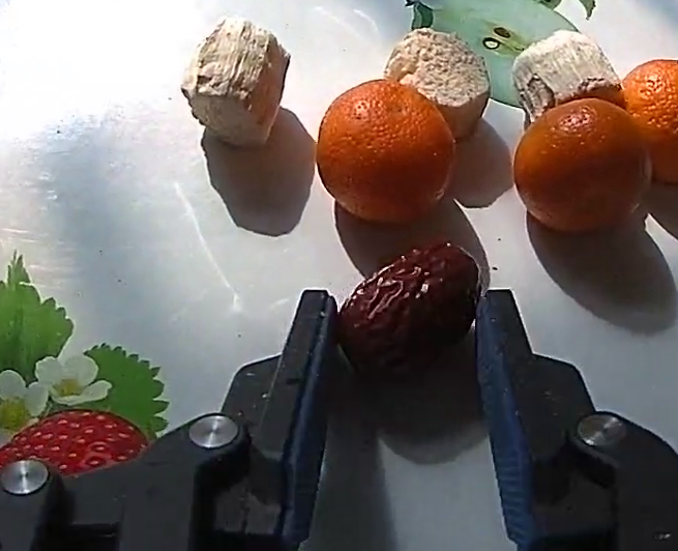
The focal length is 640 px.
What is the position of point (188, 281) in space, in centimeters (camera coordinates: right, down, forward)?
(-3.2, 0.2, 13.6)

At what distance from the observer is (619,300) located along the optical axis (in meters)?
0.144

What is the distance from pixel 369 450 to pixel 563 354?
49 mm

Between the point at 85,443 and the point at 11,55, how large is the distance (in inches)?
4.42

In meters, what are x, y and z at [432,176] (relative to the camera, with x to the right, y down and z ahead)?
(0.020, -0.021, 0.133)

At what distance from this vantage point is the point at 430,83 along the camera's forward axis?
148 mm

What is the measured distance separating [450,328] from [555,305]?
0.035 meters

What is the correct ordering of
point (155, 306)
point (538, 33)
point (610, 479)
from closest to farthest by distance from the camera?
point (610, 479), point (155, 306), point (538, 33)

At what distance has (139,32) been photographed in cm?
16.8

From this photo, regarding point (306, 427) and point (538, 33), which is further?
point (538, 33)

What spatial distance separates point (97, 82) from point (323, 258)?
0.260 feet

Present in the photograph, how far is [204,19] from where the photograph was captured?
17.3 centimetres

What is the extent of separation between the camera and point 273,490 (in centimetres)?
8.1

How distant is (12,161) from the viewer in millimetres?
143

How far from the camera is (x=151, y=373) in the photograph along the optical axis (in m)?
0.125

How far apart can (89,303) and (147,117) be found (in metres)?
0.052

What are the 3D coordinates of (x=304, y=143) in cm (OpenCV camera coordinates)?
(-0.9, -3.3, 15.6)

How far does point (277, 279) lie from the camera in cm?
13.8

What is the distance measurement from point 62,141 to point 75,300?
0.044m

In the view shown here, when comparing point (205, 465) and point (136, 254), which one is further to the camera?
point (136, 254)

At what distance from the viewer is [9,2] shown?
16.9 cm

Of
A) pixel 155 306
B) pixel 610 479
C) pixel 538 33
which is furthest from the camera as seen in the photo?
pixel 538 33
